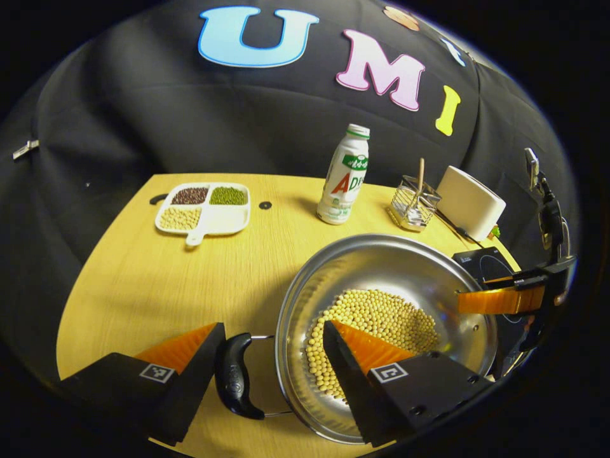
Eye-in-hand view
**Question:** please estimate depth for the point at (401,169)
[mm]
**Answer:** 725 millimetres

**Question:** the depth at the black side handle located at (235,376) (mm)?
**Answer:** 85 millimetres

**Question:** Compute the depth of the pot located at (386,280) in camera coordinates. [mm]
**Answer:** 267 millimetres

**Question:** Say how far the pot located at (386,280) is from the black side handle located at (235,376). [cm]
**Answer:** 24 centimetres

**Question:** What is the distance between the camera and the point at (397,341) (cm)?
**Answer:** 20 centimetres

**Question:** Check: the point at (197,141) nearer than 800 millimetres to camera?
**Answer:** yes

